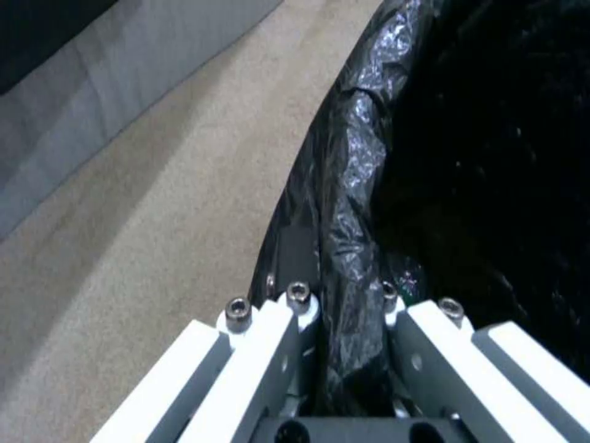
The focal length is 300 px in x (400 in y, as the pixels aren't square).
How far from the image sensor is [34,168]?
1.439 feet

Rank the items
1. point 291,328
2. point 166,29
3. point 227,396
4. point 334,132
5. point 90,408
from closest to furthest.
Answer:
point 227,396 → point 291,328 → point 334,132 → point 90,408 → point 166,29

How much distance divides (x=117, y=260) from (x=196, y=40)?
0.362 meters

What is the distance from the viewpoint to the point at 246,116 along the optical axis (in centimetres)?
61.2

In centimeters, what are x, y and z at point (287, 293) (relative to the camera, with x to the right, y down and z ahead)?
(-0.2, 1.8, 9.9)

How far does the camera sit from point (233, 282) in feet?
1.493

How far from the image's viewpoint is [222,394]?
0.216ft

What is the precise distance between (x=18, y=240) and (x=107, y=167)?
0.483 ft

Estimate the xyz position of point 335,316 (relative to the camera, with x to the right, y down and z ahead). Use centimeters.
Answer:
(1.3, 2.2, 9.2)

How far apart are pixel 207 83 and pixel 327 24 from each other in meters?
0.365

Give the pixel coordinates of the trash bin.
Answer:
(350, 203)

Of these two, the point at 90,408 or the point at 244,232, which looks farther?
the point at 244,232

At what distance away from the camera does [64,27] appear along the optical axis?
1.146ft

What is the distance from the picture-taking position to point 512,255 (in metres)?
0.229

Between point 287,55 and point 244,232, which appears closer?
point 244,232

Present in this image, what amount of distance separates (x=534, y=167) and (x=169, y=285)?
43.3 centimetres

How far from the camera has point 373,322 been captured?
3.48 inches

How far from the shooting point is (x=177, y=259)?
1.513 ft
